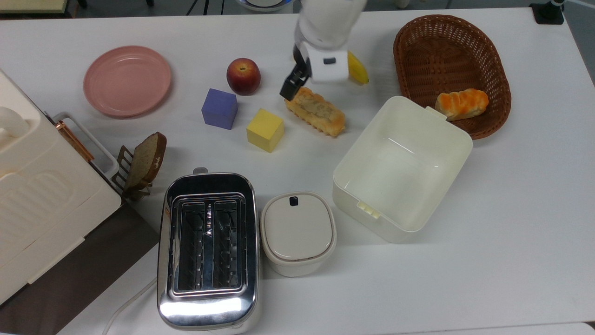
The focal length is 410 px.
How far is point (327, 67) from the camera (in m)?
0.680
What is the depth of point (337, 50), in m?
0.681
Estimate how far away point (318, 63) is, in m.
0.676
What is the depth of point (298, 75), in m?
0.777
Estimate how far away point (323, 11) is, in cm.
58.9
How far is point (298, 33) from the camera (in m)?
0.684
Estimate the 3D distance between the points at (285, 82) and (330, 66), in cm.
12.2
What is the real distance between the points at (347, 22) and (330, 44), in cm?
6.1
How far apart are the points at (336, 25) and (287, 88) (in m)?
0.201
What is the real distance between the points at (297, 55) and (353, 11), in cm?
17.8
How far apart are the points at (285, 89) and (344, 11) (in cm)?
23.9
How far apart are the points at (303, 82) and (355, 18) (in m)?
0.215
